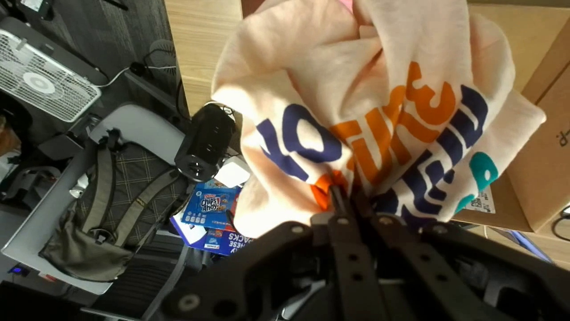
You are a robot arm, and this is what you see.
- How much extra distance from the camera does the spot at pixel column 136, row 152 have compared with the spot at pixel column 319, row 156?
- About 125cm
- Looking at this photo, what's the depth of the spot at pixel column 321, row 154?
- About 15cm
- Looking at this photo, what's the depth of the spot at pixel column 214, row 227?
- About 86cm
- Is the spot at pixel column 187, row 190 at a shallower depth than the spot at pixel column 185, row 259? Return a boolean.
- True
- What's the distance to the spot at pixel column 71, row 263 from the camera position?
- About 137cm
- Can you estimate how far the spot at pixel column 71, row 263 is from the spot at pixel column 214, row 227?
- About 92cm
